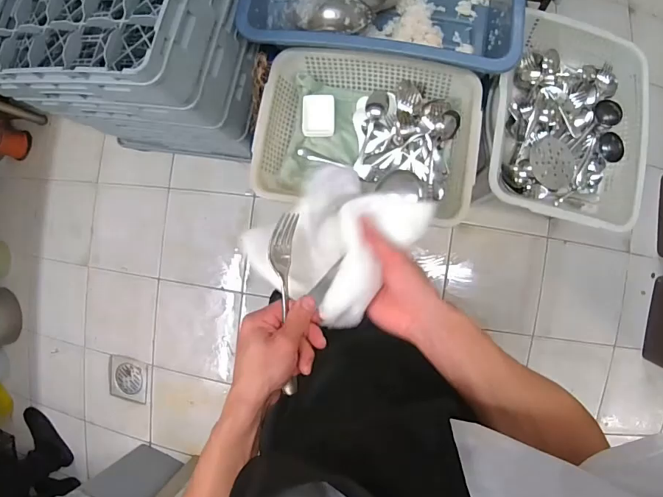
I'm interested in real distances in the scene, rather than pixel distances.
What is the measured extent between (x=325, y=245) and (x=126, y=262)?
48.15 inches

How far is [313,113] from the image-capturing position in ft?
2.85

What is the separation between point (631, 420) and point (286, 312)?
1454 mm

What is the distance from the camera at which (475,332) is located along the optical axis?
1.462 feet

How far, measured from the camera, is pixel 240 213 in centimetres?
140.9

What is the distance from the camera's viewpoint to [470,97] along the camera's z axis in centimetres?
77.8

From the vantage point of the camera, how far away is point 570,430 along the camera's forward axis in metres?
0.37

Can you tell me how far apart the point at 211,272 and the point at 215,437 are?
106.9 centimetres

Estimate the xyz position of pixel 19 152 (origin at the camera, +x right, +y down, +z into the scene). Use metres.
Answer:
(-1.286, -0.421, 1.538)

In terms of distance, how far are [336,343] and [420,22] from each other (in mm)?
680

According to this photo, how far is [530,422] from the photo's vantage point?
38.0cm

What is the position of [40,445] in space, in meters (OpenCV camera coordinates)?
(-1.260, 0.830, 1.536)

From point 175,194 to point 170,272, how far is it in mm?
261

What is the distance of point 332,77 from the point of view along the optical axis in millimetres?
884

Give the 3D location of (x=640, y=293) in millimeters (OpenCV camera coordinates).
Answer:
(1017, 131, 1246)

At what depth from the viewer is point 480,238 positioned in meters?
1.33

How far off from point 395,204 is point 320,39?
449 mm

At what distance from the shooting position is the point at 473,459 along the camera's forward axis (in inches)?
11.53
